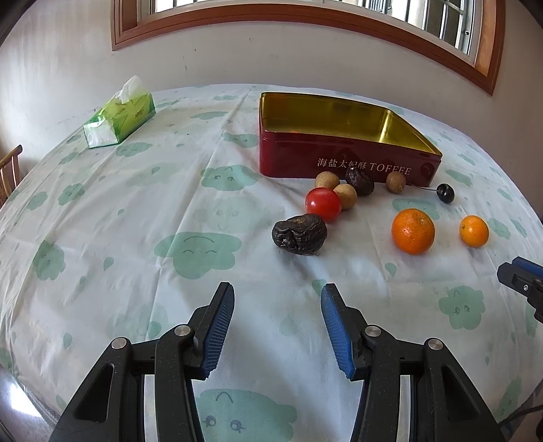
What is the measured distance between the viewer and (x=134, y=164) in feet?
0.82

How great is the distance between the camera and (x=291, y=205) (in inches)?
7.92

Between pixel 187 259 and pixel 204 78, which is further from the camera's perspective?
pixel 204 78

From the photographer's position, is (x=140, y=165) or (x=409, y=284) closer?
(x=409, y=284)

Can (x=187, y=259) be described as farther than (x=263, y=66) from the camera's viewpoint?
No

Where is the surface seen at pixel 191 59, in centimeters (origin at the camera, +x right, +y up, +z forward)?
(-28.1, 56.3, 58.3)

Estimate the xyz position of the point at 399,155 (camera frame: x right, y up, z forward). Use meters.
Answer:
(0.144, 0.076, 0.214)

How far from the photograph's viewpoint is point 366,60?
0.54m

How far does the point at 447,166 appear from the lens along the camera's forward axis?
1.009 ft

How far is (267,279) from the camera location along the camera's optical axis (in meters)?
0.15

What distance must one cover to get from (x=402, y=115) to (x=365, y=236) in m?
0.51

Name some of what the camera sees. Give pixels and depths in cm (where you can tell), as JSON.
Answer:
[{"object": "wooden chair", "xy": [3, 181]}, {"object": "red TOFFEE tin", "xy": [347, 163], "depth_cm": 22.3}, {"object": "dark cherry", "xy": [445, 193], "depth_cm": 21.7}, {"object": "green tissue pack", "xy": [120, 118], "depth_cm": 28.6}, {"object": "red tomato", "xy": [323, 204], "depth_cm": 17.5}]

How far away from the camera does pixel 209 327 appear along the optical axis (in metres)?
0.08

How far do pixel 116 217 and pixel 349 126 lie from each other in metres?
0.38

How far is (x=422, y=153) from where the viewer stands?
0.691 ft

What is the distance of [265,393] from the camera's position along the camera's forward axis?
0.316 ft

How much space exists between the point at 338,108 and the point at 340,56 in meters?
0.41

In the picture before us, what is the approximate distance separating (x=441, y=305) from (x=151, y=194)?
292 millimetres
